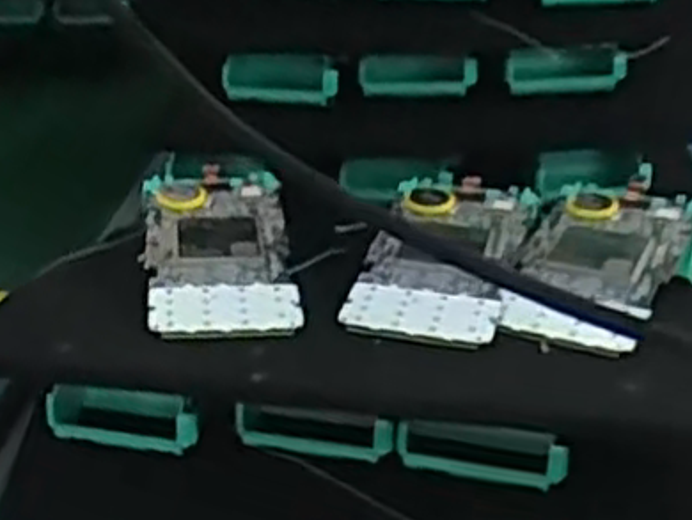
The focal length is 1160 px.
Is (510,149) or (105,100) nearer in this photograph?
(510,149)

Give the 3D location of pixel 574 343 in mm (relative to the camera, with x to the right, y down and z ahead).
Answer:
(95, 35, 499)

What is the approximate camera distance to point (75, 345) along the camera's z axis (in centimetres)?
46.2

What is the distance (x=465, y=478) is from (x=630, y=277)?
0.122 meters

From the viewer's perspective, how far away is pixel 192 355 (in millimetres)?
467

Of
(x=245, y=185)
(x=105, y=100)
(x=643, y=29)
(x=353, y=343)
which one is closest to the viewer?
(x=353, y=343)

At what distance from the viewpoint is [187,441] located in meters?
0.507

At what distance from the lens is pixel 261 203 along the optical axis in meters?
0.583

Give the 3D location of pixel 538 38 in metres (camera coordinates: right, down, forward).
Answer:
(0.110, -0.127, 0.676)

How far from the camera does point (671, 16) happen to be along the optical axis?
2.197 feet

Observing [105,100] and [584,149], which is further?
[105,100]

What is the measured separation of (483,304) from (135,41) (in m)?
0.540

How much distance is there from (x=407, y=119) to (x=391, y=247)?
0.187 meters

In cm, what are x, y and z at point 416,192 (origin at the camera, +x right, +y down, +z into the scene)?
(3.5, -3.4, 59.7)

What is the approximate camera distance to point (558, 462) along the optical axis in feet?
1.600

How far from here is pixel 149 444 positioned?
51.1 centimetres

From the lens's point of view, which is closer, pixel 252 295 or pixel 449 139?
pixel 252 295

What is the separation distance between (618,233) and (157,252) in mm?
219

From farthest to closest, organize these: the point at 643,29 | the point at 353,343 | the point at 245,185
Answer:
the point at 643,29 → the point at 245,185 → the point at 353,343

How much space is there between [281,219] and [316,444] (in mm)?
119

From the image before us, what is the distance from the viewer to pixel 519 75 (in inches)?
27.68

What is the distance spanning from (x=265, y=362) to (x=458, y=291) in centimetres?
10.5

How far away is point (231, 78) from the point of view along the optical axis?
692 mm
